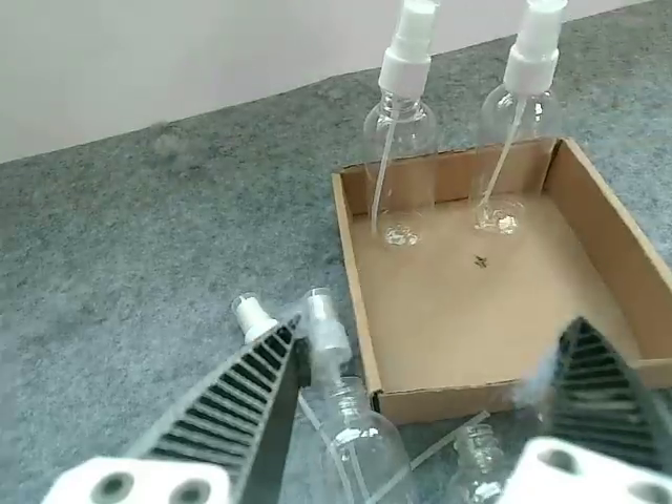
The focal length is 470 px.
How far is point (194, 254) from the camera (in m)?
0.32
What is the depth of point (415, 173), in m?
0.27
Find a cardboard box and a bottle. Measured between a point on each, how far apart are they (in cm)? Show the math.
Cardboard box: at (454, 330), depth ≈ 26.4 cm
Bottle: at (521, 110), depth ≈ 24.1 cm
Difference across the image ≈ 11.9 cm
Depth difference = 26.4 - 24.1 = 2.3 cm
Total distance = √(difference across the image² + depth difference²) = √(11.9² + 2.3²) = 12.1 cm
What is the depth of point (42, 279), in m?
0.32
